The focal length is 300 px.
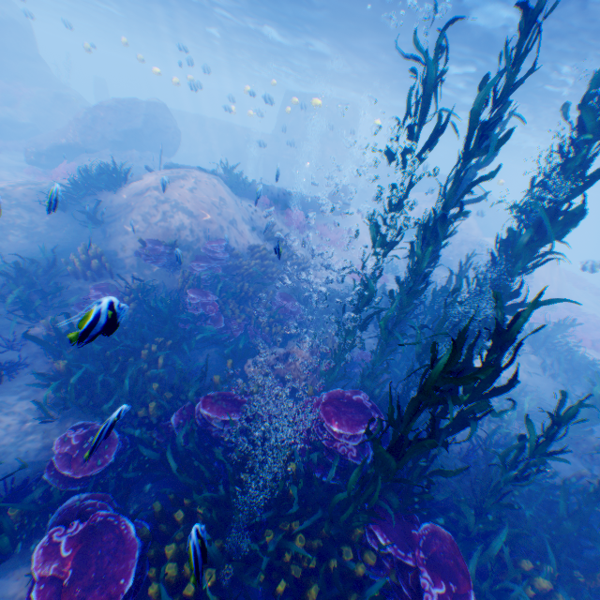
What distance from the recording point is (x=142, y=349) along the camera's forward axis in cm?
735

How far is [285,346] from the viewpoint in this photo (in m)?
9.05

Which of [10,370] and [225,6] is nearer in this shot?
[10,370]

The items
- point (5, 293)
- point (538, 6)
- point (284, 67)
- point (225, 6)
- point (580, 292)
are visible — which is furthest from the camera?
point (284, 67)

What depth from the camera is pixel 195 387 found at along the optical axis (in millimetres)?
6383

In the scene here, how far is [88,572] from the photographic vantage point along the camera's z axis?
3.31 m

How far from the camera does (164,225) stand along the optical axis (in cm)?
1081

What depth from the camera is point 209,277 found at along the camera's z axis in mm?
10445

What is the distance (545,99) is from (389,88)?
45.1 ft

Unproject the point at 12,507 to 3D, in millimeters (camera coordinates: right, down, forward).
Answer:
(-3932, 2842, 4105)

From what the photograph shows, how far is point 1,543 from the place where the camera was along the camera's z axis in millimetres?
3838

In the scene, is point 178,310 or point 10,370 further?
point 178,310

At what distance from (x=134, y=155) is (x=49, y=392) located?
19503 mm

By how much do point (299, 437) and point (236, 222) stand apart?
9.41 meters

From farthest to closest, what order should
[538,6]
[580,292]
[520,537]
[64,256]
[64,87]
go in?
[64,87], [580,292], [64,256], [520,537], [538,6]

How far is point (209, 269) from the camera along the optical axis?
419 inches

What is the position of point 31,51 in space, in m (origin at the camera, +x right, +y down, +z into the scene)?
(-24.01, -22.25, 26.81)

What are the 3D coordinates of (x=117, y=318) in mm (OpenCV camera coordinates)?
(-1575, 158, 2592)

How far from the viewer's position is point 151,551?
12.4 feet

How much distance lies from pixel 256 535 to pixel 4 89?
36.3m

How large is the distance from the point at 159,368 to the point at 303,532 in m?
4.69

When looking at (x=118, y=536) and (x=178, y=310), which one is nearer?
(x=118, y=536)

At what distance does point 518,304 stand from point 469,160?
2930 millimetres
